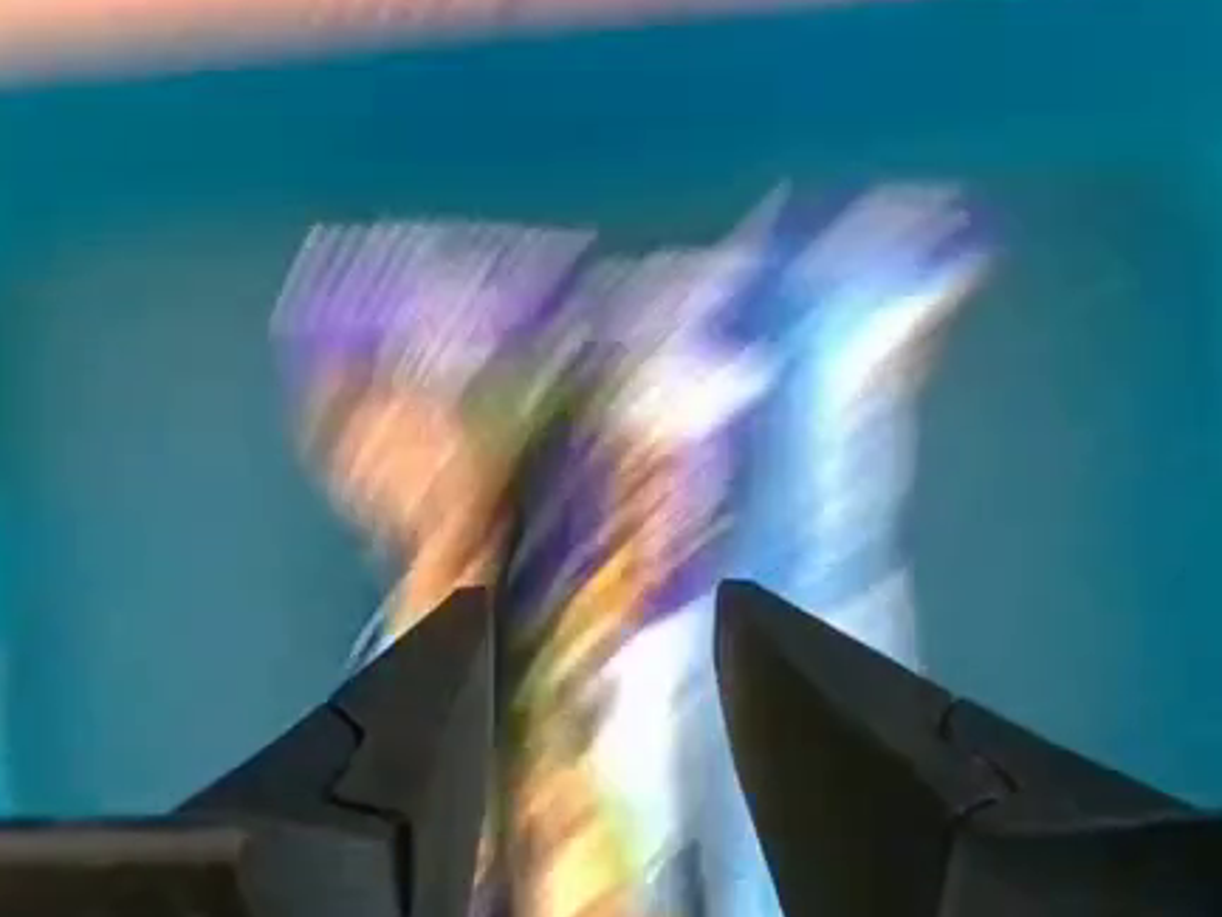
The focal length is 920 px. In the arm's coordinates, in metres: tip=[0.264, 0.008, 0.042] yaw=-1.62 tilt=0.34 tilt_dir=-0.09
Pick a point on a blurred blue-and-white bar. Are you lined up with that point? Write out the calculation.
Blurred blue-and-white bar: pixel (836, 444)
Where the gripper would land: (577, 572)
Gap right in the image: about 0.043 m
Gap up in the image: about 0.020 m
Image right, in the arm's axes = (cos(yaw), sin(yaw)) = (cos(-1.62), sin(-1.62)) = (-0.049, -0.999)
Image up, in the arm's axes = (-sin(yaw), cos(yaw)) = (0.999, -0.049)
Move = gap right * image right + gap up * image up = 0.043 * (-0.049, -0.999) + 0.020 * (0.999, -0.049) = (0.018, -0.044) m
New position = tip + move = (0.264, 0.008) + (0.018, -0.044) = (0.282, -0.036) m
Distance to move = sqrt(0.018^2 + (-0.044)^2) = 0.048 m
Lined up (within 0.02 m)? 0.048 >= 0.02, so no
